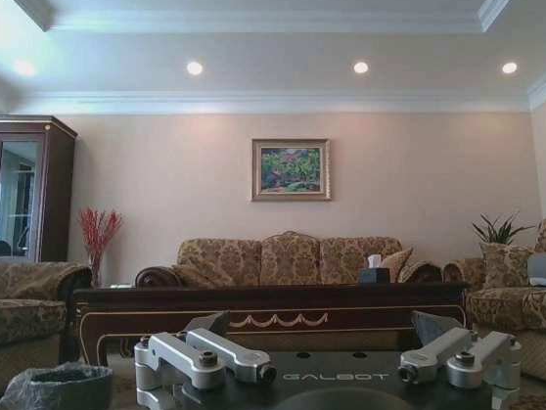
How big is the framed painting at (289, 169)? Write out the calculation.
Real size ≈ 77.2 cm
Edge pixels: (252, 169), (329, 169)
Apparent size = 329 − 252 = 77 px
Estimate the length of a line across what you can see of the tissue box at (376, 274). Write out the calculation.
Real size ≈ 15.9 cm
Edge pixels: (359, 276), (389, 274)
Apparent size = √((389 − 359)² + (276 − 274)²) = 30 px
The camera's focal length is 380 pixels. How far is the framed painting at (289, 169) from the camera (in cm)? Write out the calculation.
Depth = focal length × real size ÷ apparent size = 380 × 77.2 ÷ 77 = 381.0 cm
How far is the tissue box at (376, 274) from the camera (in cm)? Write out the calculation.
Depth = focal length × real size ÷ apparent size = 380 × 15.9 ÷ 30 = 201.4 cm
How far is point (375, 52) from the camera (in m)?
3.357
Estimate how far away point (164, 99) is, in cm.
392.6
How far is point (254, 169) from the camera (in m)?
3.875
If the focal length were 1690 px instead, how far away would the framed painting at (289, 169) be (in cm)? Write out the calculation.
Depth = focal length × real size ÷ apparent size = 1690 × 77.2 ÷ 77 = 1694.4 cm
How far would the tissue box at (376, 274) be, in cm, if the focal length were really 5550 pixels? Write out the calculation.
Depth = focal length × real size ÷ apparent size = 5550 × 15.9 ÷ 30 = 2941.5 cm
